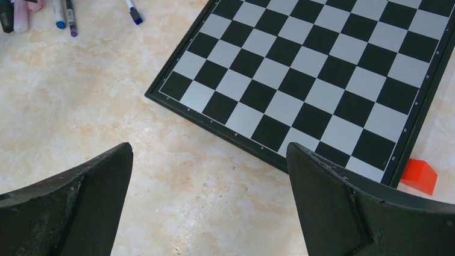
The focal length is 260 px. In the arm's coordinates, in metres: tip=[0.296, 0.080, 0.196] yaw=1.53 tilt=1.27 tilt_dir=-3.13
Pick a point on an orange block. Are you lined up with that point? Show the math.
Orange block: at (419, 177)
Spot straight below the gripper: (238, 187)
Error right in the picture ≈ 0.188 m
Error up in the picture ≈ 0.003 m
Picture right, in the arm's axes = (cos(yaw), sin(yaw)) = (cos(1.53), sin(1.53)) = (0.041, 0.999)
Picture up, in the arm's axes = (-sin(yaw), cos(yaw)) = (-0.999, 0.041)
Move = error right × picture right + error up × picture up = 0.188 × (0.041, 0.999) + 0.003 × (-0.999, 0.041) = (0.005, 0.188) m
New position = tip + move = (0.296, 0.080) + (0.005, 0.188) = (0.301, 0.268) m
Length of the move = √(0.005² + 0.188²) = 0.188 m
Lined up (within 0.02 m)? 0.188 ≥ 0.02, so no
